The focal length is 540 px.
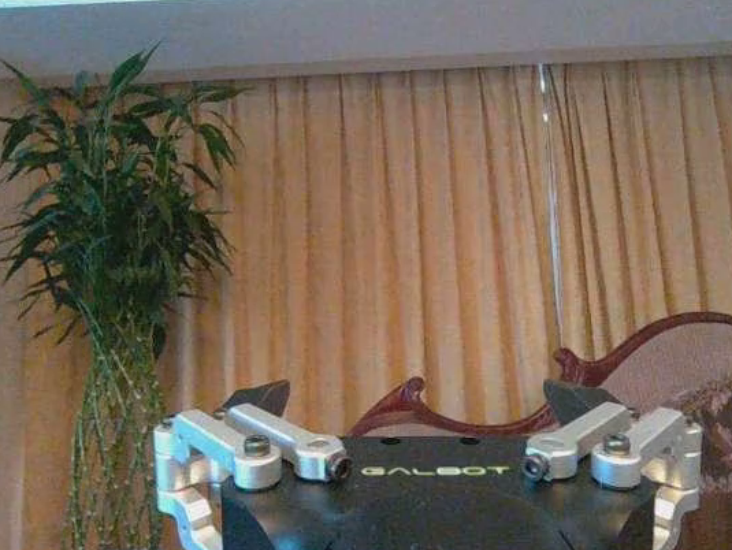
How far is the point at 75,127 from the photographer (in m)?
1.912

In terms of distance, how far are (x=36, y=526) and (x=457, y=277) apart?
222.5 cm

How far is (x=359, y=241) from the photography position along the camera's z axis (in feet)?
8.454

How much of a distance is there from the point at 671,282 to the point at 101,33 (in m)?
2.710

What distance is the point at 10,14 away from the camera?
1.982 m

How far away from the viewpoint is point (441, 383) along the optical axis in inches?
98.12

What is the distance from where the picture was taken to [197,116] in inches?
105.49

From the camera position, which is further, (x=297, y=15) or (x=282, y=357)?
(x=282, y=357)

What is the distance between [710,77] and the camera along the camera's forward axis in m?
2.602

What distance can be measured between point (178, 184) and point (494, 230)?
141.5 centimetres

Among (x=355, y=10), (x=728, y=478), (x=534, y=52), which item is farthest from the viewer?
(x=534, y=52)

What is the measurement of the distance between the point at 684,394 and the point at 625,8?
1.487 meters

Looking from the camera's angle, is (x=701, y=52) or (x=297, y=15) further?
(x=701, y=52)

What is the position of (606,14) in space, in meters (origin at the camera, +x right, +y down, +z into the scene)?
(0.966, -1.046, 2.084)

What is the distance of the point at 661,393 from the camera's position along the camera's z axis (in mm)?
1829

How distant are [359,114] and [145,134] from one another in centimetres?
102.4

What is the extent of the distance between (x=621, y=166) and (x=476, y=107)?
77.0 centimetres

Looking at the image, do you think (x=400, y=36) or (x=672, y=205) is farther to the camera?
(x=672, y=205)

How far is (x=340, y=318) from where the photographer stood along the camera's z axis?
8.357ft

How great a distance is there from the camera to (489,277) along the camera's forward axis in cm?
252.4

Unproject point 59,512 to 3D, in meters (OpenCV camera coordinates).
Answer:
(-1.398, 1.085, 2.528)

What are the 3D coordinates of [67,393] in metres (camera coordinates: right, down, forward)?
(-1.391, 0.552, 2.577)

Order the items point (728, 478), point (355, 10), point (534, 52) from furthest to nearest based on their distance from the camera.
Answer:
point (534, 52), point (355, 10), point (728, 478)
